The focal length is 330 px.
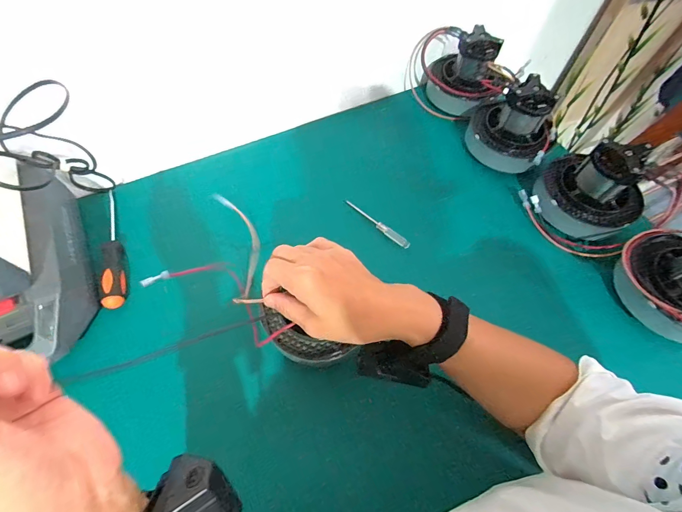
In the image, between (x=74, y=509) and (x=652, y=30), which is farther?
(x=652, y=30)

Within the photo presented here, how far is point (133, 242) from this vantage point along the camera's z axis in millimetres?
451

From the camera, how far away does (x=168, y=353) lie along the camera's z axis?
38.8 cm

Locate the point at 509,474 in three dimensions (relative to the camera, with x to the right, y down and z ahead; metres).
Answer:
(0.169, 0.219, 0.333)

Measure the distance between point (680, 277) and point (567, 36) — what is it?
0.72m

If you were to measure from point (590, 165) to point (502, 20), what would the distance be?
465 mm

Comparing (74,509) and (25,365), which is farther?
(25,365)

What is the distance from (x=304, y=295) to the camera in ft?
0.87

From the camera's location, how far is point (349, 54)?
3.058 ft

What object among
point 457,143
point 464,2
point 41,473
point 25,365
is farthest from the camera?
point 464,2

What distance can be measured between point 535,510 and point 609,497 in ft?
0.16

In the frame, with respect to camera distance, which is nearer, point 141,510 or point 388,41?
point 141,510

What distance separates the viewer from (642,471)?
217mm

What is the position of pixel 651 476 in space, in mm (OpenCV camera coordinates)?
(198, 140, 211)

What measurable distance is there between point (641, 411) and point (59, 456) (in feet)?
1.19

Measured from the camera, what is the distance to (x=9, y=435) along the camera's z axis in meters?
0.15

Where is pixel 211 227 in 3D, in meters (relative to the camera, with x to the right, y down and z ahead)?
(-0.184, -0.040, 0.472)

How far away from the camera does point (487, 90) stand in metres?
0.54

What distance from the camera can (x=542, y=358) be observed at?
301mm

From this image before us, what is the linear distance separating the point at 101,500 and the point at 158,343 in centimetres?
24.0

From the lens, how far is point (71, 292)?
1.174ft

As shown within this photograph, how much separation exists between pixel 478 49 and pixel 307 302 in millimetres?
525

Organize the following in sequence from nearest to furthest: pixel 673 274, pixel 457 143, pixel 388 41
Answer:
pixel 673 274 → pixel 457 143 → pixel 388 41
